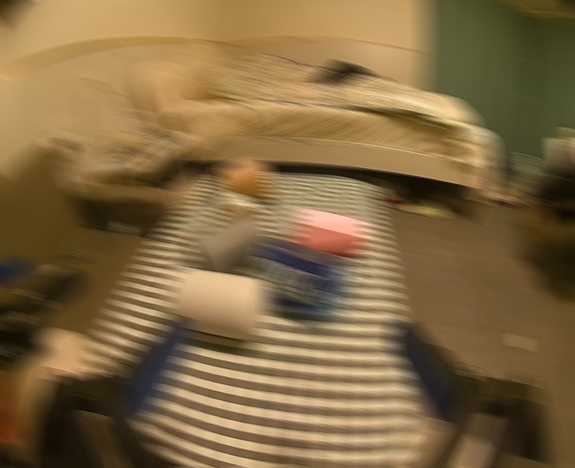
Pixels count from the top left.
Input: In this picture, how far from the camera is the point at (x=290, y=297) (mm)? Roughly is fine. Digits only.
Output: 274
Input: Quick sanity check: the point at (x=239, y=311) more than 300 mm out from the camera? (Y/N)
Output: N
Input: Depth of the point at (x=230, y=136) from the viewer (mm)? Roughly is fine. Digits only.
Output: 1315
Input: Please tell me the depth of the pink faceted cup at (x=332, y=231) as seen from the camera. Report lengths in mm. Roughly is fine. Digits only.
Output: 332
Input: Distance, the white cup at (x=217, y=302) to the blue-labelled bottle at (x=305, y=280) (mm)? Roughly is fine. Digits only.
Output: 94
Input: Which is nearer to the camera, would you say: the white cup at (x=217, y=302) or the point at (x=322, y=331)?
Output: white cup at (x=217, y=302)
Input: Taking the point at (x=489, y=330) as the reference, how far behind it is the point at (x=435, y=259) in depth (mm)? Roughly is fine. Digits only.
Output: 352
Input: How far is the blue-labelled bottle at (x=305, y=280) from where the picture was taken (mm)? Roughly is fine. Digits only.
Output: 256
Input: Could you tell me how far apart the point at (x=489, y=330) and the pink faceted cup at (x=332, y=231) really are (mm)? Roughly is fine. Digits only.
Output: 954
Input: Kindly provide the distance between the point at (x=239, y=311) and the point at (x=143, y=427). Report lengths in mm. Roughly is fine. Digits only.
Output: 179
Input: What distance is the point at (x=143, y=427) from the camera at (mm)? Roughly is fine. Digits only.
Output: 162
